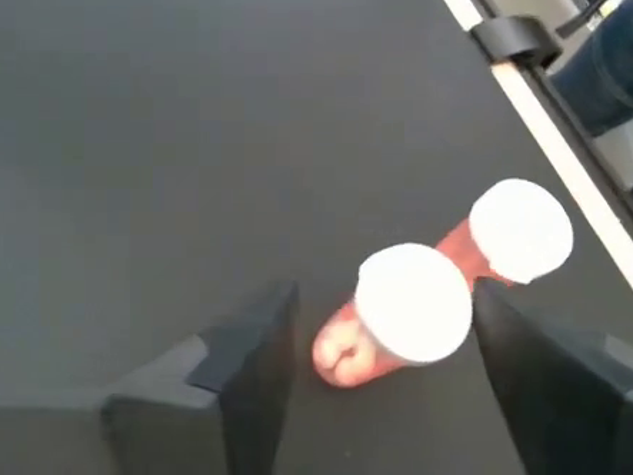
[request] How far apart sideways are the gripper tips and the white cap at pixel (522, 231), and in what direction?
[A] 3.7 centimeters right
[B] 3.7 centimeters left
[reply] [A]
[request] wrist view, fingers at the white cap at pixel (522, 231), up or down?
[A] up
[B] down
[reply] [A]
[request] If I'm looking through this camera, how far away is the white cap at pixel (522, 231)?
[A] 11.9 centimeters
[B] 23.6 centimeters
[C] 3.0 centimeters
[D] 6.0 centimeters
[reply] [A]
